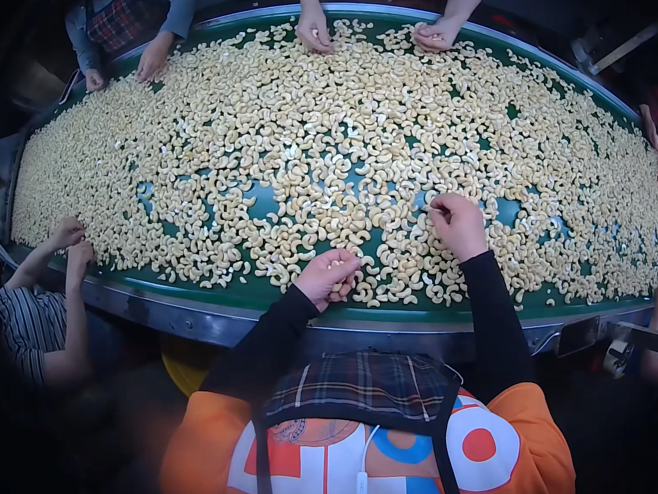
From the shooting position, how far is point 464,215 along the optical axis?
1.111ft

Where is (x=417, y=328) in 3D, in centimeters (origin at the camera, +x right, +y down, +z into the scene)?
(15.4, 14.4, 43.1)

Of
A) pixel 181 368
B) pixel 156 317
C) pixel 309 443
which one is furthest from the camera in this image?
pixel 181 368

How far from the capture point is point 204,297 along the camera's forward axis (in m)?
0.45

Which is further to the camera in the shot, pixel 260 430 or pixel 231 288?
pixel 231 288

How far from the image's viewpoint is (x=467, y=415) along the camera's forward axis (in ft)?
0.59

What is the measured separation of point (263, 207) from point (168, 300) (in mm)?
264

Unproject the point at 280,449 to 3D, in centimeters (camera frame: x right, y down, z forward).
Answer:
(-4.4, 16.0, 16.2)

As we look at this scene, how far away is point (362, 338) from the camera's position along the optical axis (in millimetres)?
412

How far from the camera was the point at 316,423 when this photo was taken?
18.6cm

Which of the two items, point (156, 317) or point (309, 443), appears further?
point (156, 317)

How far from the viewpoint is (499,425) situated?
16.2 cm

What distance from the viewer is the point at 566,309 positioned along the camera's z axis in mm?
388

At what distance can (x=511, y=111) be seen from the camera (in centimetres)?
41.5

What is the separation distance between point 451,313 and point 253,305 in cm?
34.9

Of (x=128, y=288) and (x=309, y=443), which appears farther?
(x=128, y=288)

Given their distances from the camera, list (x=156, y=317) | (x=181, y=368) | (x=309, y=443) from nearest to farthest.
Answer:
(x=309, y=443) → (x=156, y=317) → (x=181, y=368)

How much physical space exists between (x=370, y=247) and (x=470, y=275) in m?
0.17

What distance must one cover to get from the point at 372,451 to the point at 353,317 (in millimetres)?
285

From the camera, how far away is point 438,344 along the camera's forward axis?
405mm

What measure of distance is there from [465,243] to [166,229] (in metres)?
0.55

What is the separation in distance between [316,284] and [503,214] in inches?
14.61

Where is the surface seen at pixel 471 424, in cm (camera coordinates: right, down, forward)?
(12.2, 16.0, 16.9)
